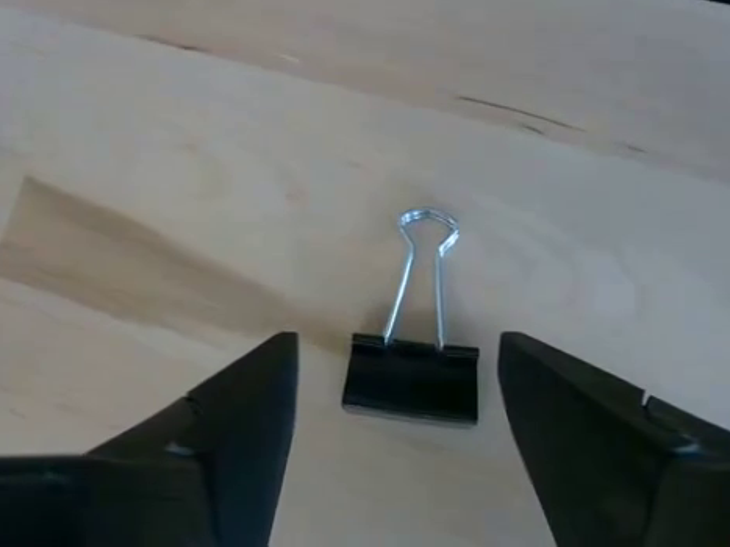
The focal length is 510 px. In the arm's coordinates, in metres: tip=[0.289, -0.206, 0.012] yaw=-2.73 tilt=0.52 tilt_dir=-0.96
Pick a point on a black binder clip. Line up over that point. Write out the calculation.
Black binder clip: at (410, 374)
Going straight down, the gripper lands at: (412, 357)
Offset right in the picture ≈ -0.001 m
Offset up in the picture ≈ -0.005 m
Picture right, in the arm's axes = (cos(yaw), sin(yaw)) = (cos(-2.73), sin(-2.73)) = (-0.916, -0.400)
Picture up, in the arm's axes = (-sin(yaw), cos(yaw)) = (0.400, -0.916)
Move = offset right × picture right + offset up × picture up = -0.001 × (-0.916, -0.400) + (-0.005) × (0.400, -0.916) = (-0.001, 0.005) m
Goal = tip + move = (0.289, -0.206) + (-0.001, 0.005) = (0.288, -0.201) m
Distance to move = √((-0.001)² + 0.005²) = 0.005 m
Lined up before the move (within 0.02 m)? 0.005 < 0.02, so yes
